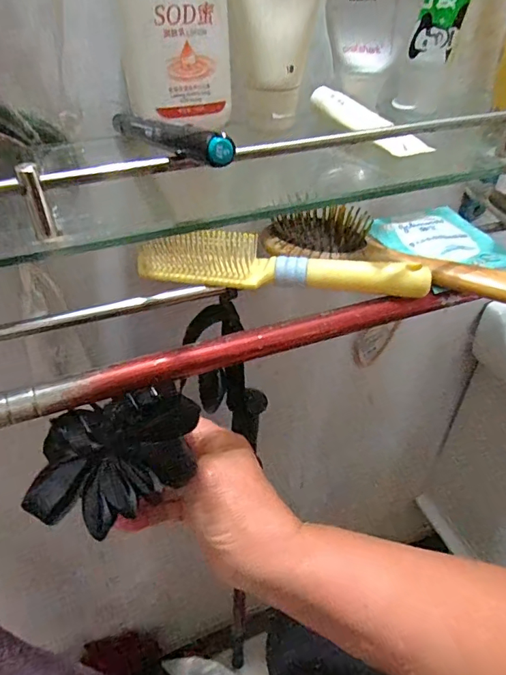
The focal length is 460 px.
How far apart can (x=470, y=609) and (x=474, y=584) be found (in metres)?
0.017

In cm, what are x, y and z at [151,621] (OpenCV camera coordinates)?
(-16.5, 46.4, 75.9)

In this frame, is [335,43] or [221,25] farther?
[335,43]

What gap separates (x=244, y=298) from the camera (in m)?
0.445

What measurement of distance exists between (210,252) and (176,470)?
14.9 centimetres

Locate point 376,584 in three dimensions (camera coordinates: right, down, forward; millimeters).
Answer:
(74, 148, 278)

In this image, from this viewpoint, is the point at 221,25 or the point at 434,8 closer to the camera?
the point at 221,25

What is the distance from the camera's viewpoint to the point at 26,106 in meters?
0.264

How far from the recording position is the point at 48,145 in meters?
0.274

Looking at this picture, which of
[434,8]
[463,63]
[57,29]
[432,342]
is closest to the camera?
[57,29]

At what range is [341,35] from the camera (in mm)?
287

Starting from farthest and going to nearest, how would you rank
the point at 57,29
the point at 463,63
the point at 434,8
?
the point at 463,63, the point at 434,8, the point at 57,29

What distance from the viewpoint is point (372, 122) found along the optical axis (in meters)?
0.279

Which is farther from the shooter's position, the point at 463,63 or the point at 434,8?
the point at 463,63

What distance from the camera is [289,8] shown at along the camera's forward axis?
0.260m

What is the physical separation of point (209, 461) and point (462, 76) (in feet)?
1.189

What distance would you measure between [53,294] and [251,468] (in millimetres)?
188

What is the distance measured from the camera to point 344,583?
280 millimetres

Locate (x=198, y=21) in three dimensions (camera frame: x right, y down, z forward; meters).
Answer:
(-0.029, -0.171, 0.252)

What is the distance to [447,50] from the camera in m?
0.299

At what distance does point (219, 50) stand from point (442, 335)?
453mm

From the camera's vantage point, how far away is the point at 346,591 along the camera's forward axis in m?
0.279

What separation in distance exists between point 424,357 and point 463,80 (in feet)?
1.128
